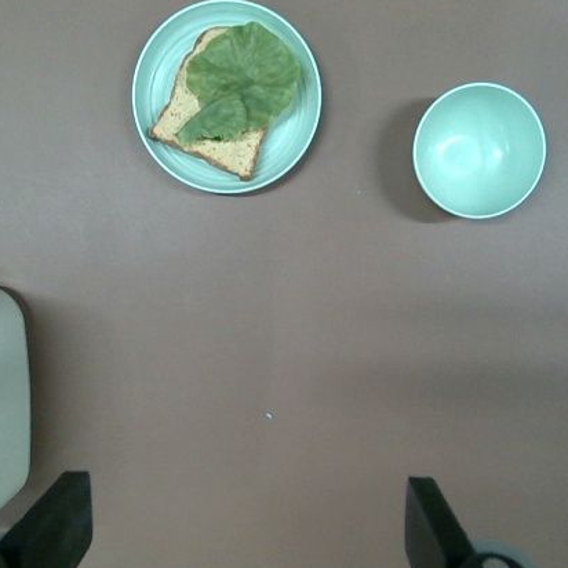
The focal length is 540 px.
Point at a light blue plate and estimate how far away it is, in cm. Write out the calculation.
Position in the image: (292, 133)
Edges: (159, 28), (294, 164)
Apparent span = sqrt((294 - 159)^2 + (164 - 28)^2) = 192 px
Physical span ≈ 19.9 cm
Distance = focal length * physical span / apparent span = 540 * 19.9 / 192 = 56.0 cm
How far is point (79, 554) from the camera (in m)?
0.145
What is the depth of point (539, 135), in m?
0.540
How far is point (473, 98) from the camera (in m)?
0.552
